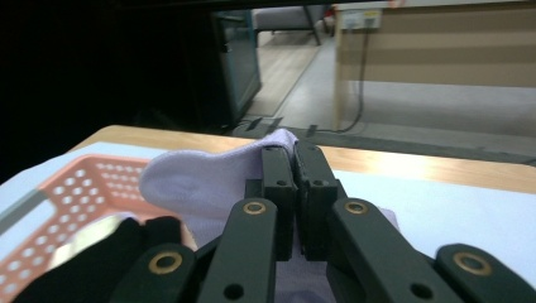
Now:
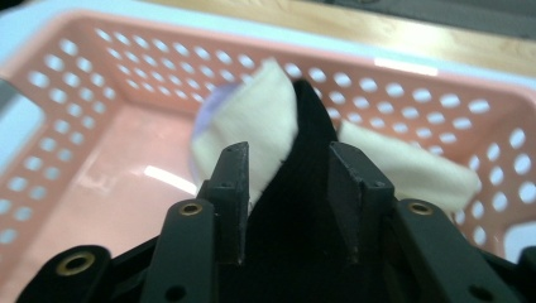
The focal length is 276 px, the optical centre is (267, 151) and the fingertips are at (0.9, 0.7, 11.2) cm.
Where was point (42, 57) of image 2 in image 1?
[64, 178]
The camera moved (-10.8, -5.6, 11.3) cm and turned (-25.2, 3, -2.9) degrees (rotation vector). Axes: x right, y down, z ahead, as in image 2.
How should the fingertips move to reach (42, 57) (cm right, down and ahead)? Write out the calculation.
Match in image 1: (64, 178)
Lens distortion: small, but the parallax is too slight for a reliable depth
Depth by eye ≈ 17.2 cm
Right of the camera ≈ -14.2 cm
Down from the camera ≈ -5.9 cm
Offset = (right, down, depth) - fingertips = (-14.2, -5.9, 17.2) - (0.9, 0.7, 11.2) = (-15.1, -6.6, 6.0) cm
Between the fingers? no
